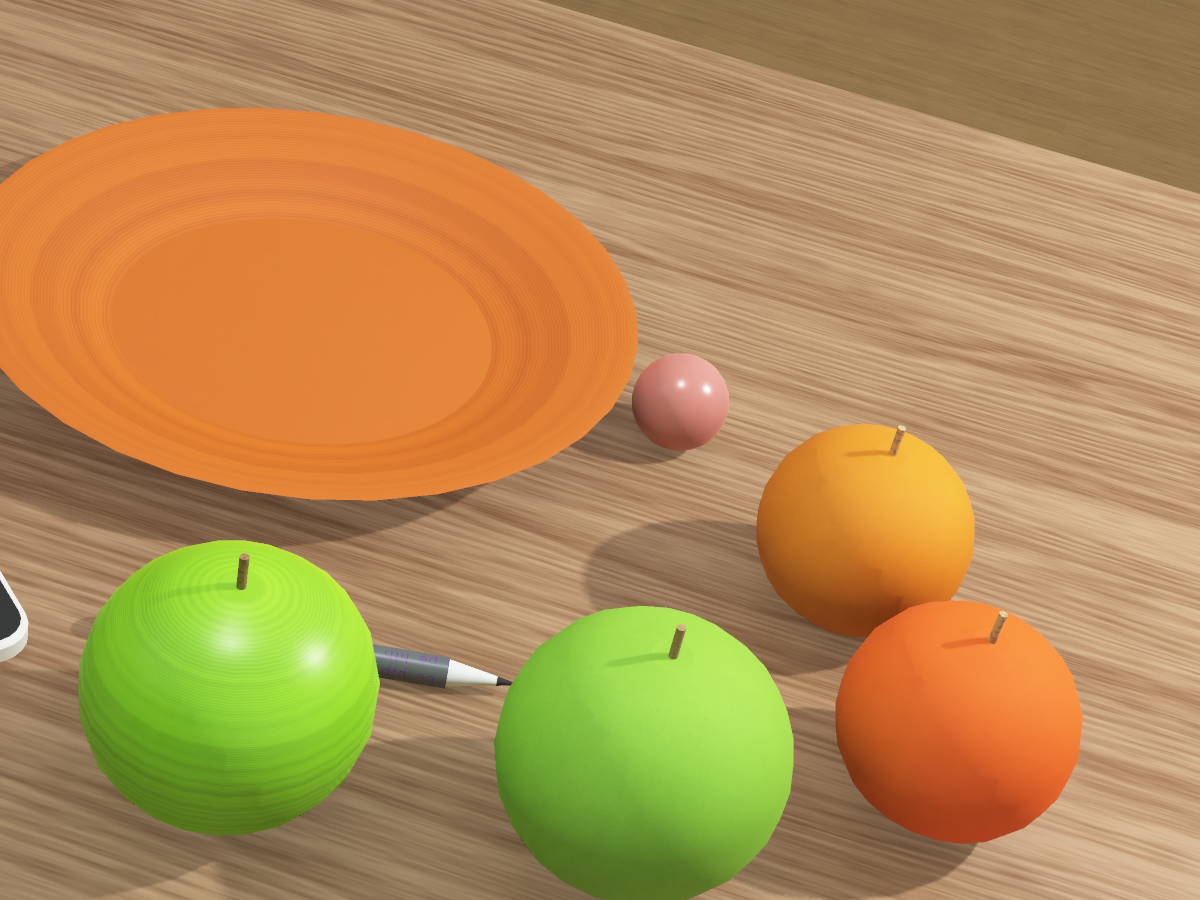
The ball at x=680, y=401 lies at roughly 0.676 m from the camera.
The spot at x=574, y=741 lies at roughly 0.499 m from the camera.
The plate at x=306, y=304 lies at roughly 0.717 m from the camera.
